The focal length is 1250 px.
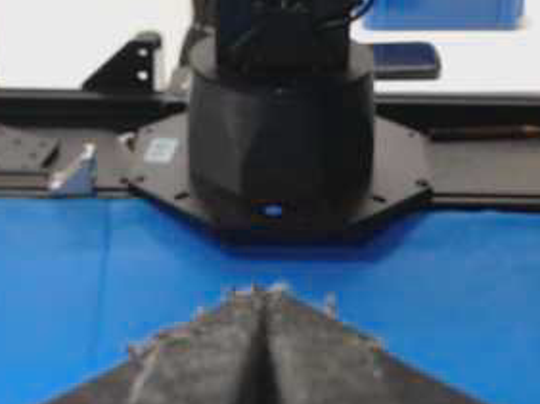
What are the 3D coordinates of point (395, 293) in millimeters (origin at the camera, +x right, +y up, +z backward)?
(73, -53, -721)

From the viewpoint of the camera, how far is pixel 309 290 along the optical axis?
2.373 feet

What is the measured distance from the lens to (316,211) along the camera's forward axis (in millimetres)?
777

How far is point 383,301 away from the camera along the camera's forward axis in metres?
0.715

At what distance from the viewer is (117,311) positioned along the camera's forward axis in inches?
27.50

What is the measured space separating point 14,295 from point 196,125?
0.560ft

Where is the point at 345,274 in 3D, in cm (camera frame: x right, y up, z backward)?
(4.5, -4.3, -74.0)

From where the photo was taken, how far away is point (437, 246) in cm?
77.3

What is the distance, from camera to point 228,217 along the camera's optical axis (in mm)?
768

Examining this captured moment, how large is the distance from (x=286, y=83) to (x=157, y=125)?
0.477ft

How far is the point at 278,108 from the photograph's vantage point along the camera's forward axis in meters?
0.763

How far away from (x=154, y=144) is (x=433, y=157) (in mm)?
197

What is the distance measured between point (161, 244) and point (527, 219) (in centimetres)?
23.7

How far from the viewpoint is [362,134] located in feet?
2.635

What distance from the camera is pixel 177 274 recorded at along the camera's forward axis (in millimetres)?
735

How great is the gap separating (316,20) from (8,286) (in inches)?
9.46

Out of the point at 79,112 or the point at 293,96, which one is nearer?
the point at 293,96

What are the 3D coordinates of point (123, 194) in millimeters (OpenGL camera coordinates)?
(-96, 5, -820)

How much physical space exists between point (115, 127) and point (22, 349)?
0.308 meters
